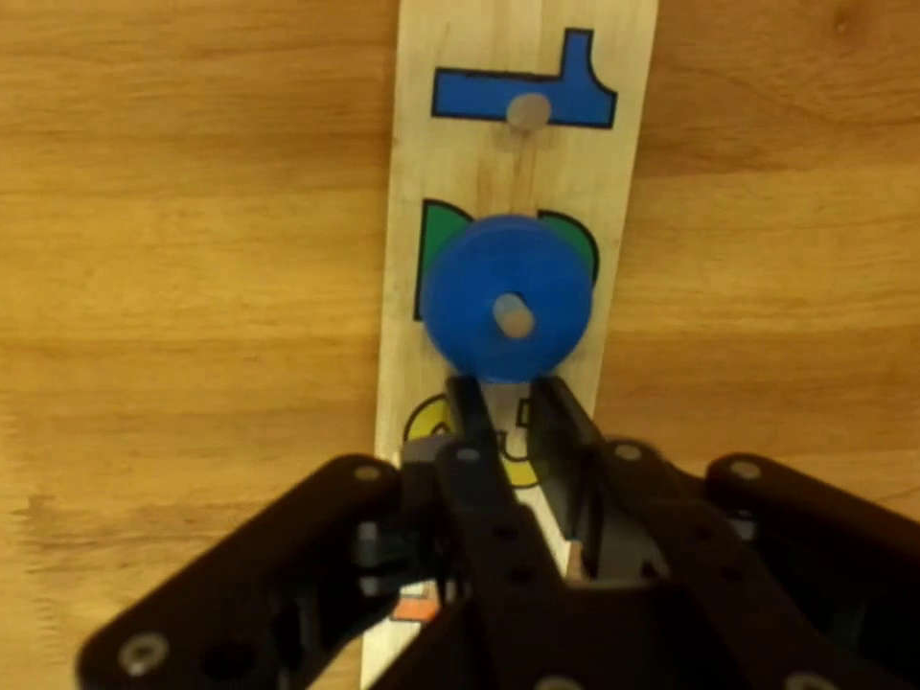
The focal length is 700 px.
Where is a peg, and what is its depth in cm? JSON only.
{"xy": [514, 316], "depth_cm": 16.0}
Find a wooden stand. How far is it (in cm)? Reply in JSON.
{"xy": [589, 178], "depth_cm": 16.8}
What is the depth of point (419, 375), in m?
0.184
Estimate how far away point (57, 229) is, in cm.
17.3
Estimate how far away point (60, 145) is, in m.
0.166
